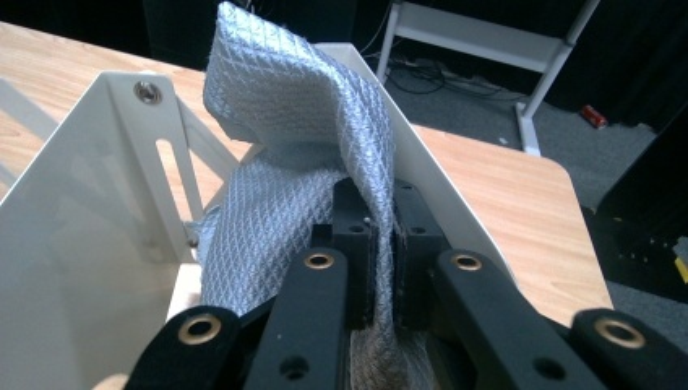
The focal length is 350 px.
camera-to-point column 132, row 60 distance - 17 inches
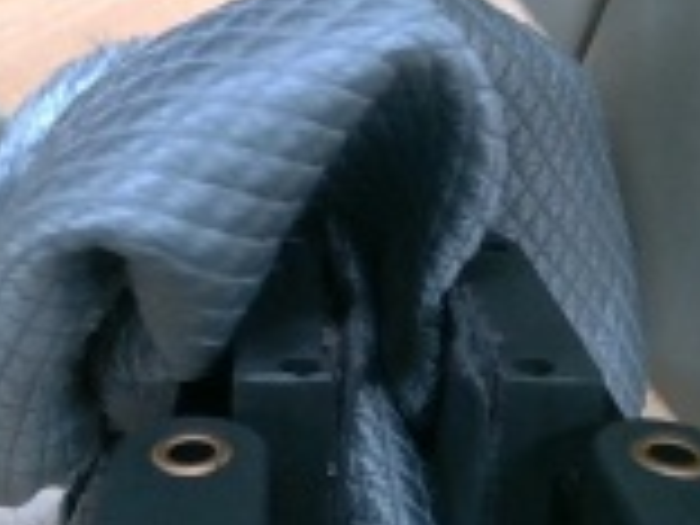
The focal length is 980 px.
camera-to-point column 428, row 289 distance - 4 inches
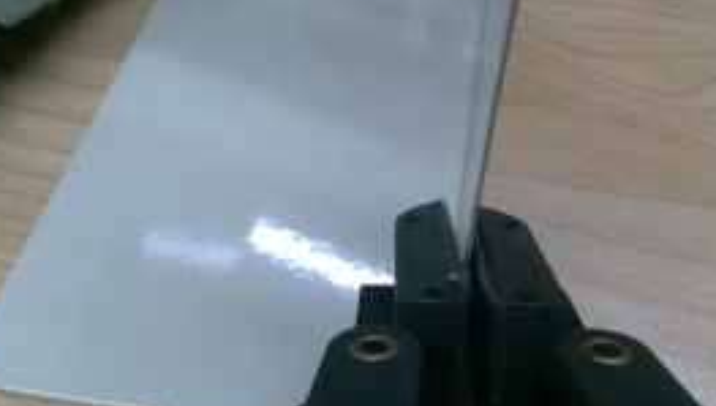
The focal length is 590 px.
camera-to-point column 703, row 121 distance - 5 inches
